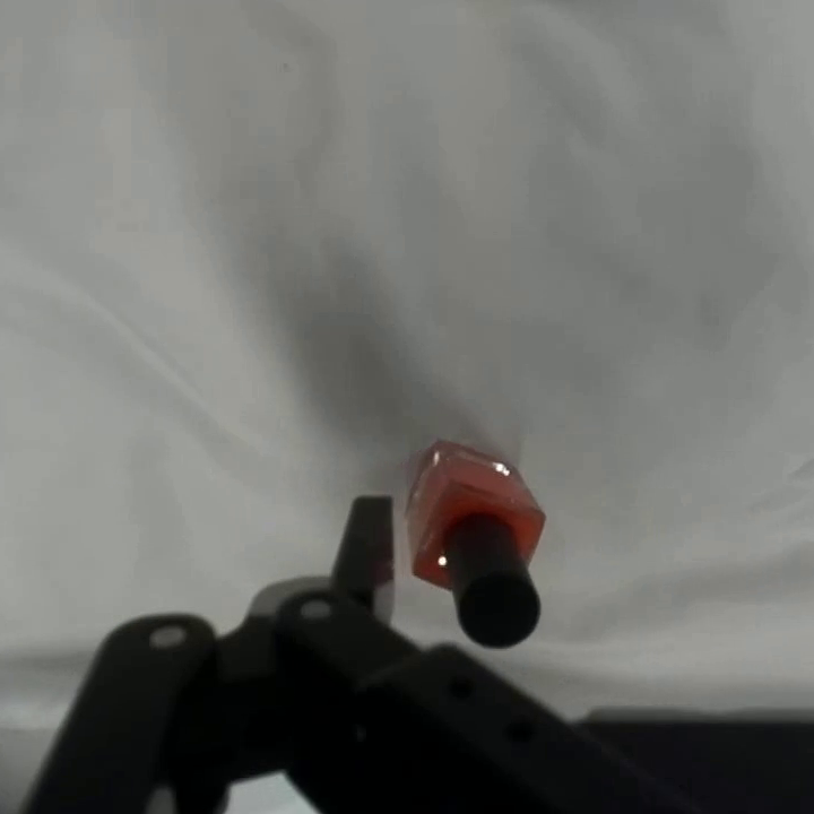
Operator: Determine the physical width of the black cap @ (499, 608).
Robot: 1.6cm
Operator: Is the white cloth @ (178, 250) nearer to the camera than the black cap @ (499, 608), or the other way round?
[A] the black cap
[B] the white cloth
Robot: [A] the black cap
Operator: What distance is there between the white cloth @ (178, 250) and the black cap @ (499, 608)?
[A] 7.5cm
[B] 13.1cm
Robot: [B] 13.1cm
